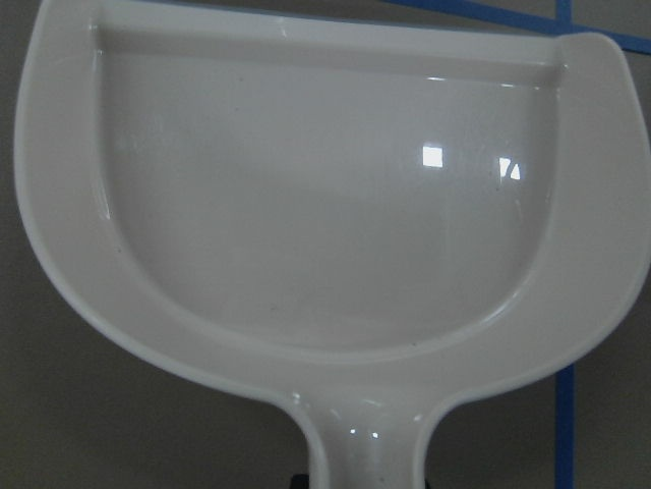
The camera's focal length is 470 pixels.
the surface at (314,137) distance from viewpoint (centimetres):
22.7
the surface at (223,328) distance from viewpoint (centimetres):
20.5
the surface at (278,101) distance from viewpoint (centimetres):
22.7
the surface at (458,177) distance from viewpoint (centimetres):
23.5
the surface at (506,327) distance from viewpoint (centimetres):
20.5
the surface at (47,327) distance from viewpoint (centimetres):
21.1
